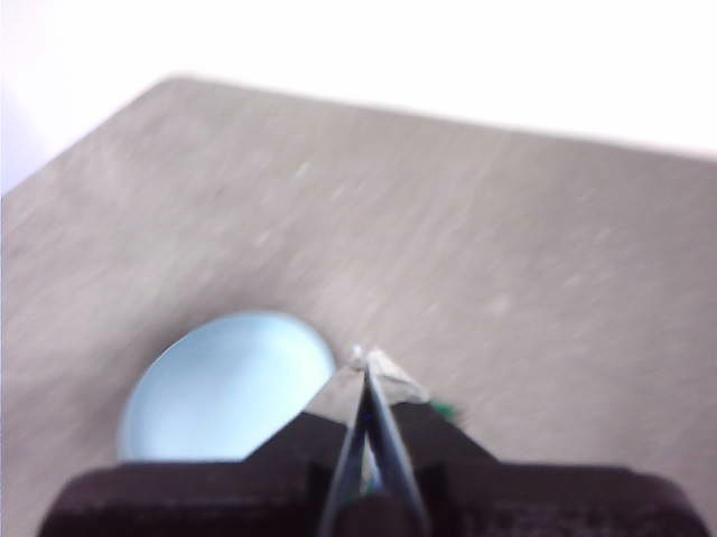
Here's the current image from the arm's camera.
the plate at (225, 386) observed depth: 0.52 meters.
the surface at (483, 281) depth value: 0.58 meters.
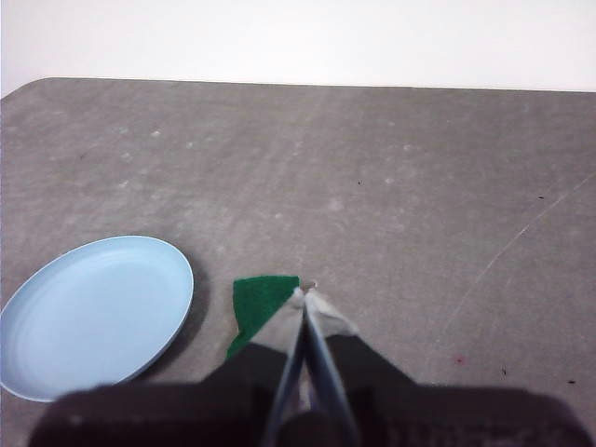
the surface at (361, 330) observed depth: 0.41 meters.
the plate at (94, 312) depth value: 0.45 meters.
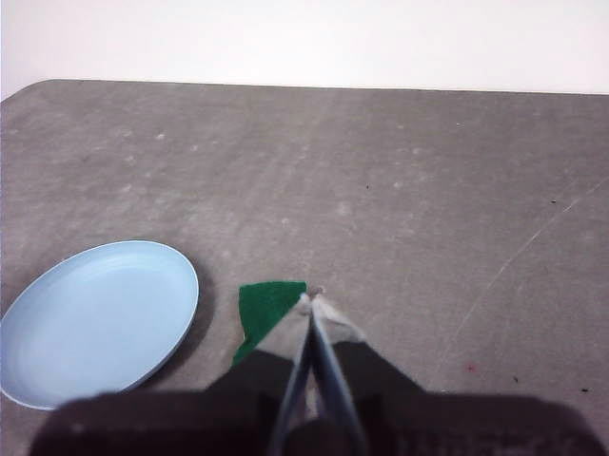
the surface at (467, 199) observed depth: 0.54 meters.
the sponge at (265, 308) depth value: 0.41 meters.
